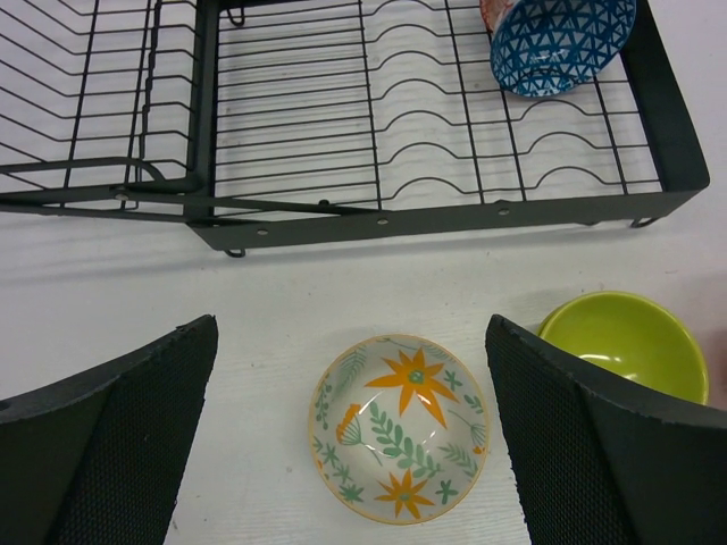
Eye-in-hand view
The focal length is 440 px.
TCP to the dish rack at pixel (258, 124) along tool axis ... 324 millimeters.
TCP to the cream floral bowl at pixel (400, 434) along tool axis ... 55 millimeters.
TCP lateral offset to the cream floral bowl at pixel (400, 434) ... Right: 31 millimeters.
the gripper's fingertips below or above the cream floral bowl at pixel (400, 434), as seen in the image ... Above.
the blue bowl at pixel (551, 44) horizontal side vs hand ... Right.
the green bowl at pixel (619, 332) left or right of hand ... Right.
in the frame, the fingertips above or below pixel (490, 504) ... Above.
